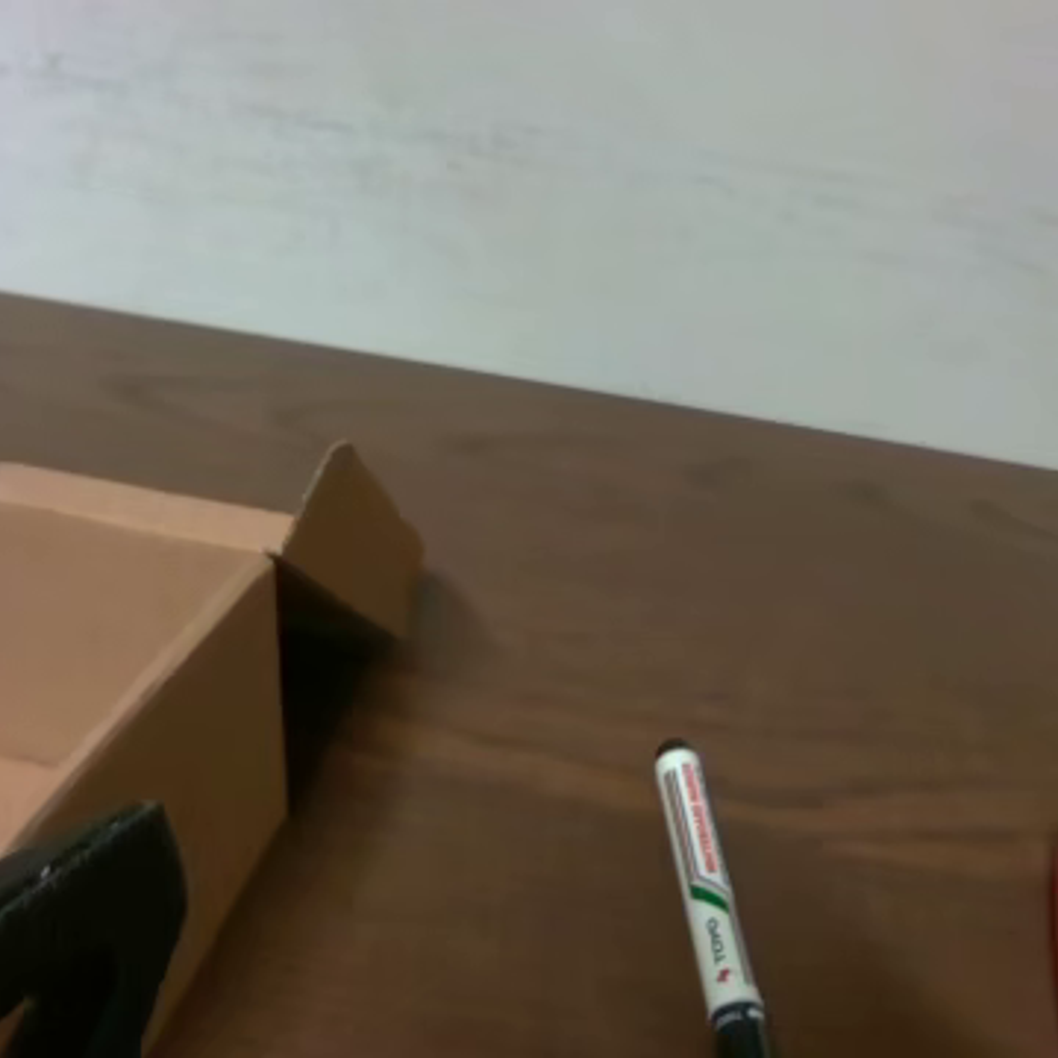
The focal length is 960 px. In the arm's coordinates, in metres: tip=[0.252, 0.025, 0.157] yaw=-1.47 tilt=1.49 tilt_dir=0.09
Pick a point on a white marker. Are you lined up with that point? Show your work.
White marker: at (736, 1009)
Spot straight below the gripper: below the image
Gap right in the image ≈ 0.045 m
Gap up in the image ≈ 0.092 m
Image right, in the arm's axes = (cos(yaw), sin(yaw)) = (cos(-1.47), sin(-1.47)) = (0.101, -0.995)
Image up, in the arm's axes = (-sin(yaw), cos(yaw)) = (0.995, 0.101)
Move = gap right * image right + gap up * image up = 0.045 * (0.101, -0.995) + 0.092 * (0.995, 0.101) = (0.096, -0.035) m
New position = tip + move = (0.252, 0.025) + (0.096, -0.035) = (0.348, -0.010) m
Length of the move = sqrt(0.096^2 + (-0.035)^2) = 0.102 m
Lined up (within 0.02 m)? 0.102 >= 0.02, so no
